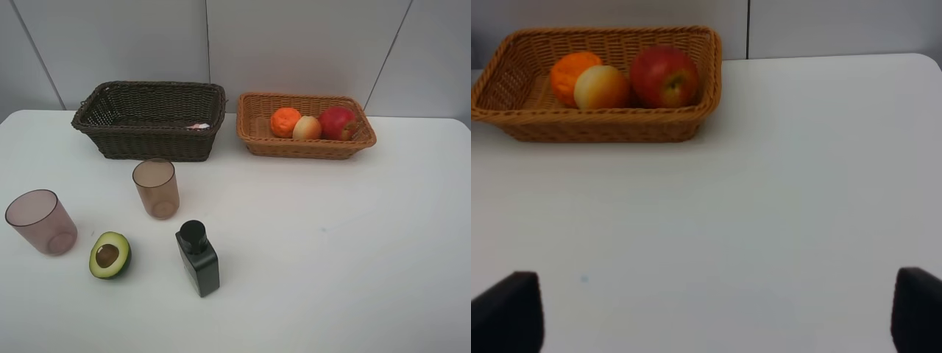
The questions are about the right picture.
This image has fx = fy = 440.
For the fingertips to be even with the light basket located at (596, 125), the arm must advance 39.9 cm.
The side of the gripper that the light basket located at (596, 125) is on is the left.
